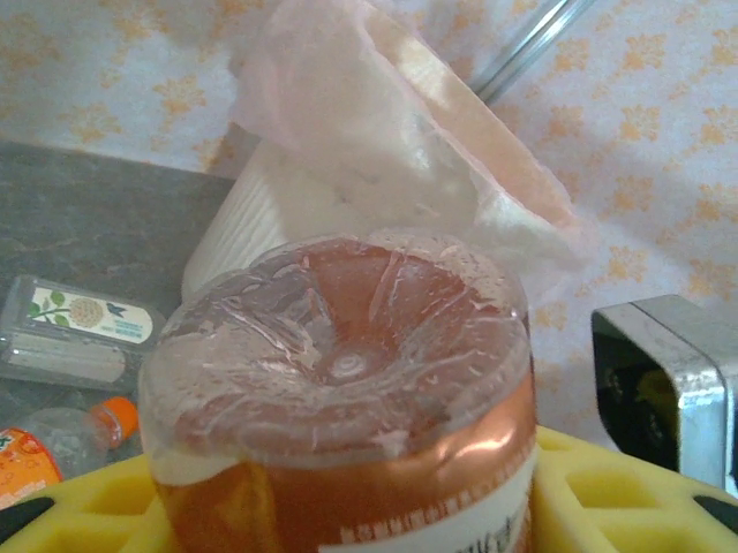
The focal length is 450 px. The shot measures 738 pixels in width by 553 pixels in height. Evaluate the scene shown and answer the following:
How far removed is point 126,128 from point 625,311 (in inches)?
20.33

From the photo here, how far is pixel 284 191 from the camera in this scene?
0.328 m

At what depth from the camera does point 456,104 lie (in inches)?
19.05

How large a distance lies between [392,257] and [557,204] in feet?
1.230

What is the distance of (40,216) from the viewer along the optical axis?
40.1 centimetres

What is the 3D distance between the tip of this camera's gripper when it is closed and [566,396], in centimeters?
65.0

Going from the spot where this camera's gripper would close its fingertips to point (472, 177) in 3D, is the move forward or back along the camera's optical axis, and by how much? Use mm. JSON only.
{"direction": "forward", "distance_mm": 169}

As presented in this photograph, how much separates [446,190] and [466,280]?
197 mm

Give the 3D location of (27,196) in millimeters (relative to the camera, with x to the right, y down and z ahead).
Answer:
(-303, -73, 404)

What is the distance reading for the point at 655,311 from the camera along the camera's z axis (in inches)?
4.85

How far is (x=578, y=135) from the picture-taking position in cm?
64.3

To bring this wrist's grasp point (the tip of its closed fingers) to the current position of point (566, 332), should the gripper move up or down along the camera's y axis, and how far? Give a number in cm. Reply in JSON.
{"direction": "down", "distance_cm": 4.5}

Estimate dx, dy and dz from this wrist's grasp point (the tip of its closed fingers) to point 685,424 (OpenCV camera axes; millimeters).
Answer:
(71, -2, 7)

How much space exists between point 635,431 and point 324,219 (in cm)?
22.9

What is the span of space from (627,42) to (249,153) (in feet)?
1.739

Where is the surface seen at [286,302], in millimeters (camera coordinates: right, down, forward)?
(-14, 4, 82)

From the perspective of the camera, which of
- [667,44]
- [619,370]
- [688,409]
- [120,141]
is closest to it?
[688,409]

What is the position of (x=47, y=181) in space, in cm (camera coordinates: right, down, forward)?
(-30.1, -9.2, 42.8)

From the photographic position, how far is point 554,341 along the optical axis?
26.28 inches

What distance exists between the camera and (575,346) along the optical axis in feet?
2.125

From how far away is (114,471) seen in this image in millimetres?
74

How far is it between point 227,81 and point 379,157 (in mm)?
320

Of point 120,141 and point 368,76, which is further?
point 120,141

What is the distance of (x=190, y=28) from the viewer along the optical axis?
43.2cm

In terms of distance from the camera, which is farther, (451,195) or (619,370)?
(451,195)

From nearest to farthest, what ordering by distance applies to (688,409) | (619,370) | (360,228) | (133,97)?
(688,409) < (619,370) < (360,228) < (133,97)

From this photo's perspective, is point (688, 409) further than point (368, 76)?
No
